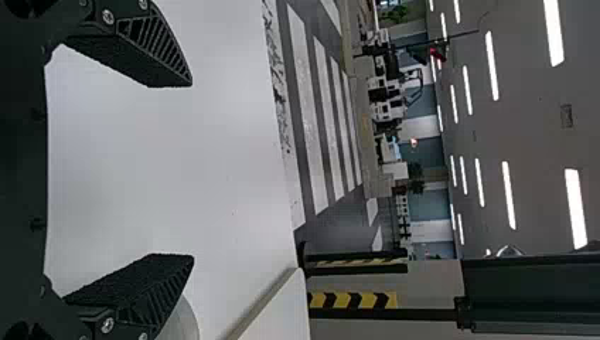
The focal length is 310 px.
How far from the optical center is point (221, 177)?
16.81 inches

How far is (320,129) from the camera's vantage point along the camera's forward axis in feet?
12.536

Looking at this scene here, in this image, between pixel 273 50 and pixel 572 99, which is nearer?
pixel 273 50

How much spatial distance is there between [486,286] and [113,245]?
152.9cm

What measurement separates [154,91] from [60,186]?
0.143m

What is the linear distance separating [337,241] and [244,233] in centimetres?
358.6

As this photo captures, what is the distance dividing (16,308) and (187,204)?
0.258m

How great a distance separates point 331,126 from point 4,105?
14.342 ft

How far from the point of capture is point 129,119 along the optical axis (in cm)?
29.5

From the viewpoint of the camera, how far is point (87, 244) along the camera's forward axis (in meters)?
0.242

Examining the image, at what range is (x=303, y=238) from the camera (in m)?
2.794

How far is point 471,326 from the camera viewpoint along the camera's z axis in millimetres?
1291

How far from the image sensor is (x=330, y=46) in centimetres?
505.1

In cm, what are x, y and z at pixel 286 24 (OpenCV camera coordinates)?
(-18.4, -145.4, 309.5)

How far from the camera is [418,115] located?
11301 mm

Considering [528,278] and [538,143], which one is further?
[538,143]

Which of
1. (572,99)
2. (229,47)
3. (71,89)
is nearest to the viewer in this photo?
(71,89)

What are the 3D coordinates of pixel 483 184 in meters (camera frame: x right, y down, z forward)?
(4.269, 0.387, 7.313)

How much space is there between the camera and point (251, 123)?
1.748ft

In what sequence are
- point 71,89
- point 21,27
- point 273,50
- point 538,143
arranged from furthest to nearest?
point 538,143, point 273,50, point 71,89, point 21,27

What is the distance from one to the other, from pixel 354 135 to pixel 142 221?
609.6 centimetres

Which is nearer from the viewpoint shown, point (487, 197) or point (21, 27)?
point (21, 27)

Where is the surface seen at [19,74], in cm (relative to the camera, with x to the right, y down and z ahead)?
(-9.2, -3.0, 9.8)
